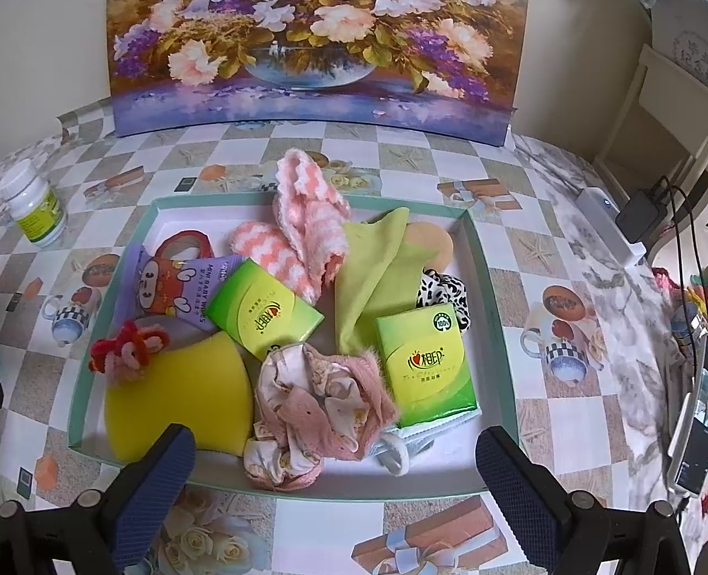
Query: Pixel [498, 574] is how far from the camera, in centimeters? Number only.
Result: 14.5
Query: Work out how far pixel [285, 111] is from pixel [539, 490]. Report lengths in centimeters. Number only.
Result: 46.7
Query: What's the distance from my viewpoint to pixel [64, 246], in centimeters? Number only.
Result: 27.1
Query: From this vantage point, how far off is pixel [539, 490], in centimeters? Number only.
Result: 6.3
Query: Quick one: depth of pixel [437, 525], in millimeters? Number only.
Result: 166
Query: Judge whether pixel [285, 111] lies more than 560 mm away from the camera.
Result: no
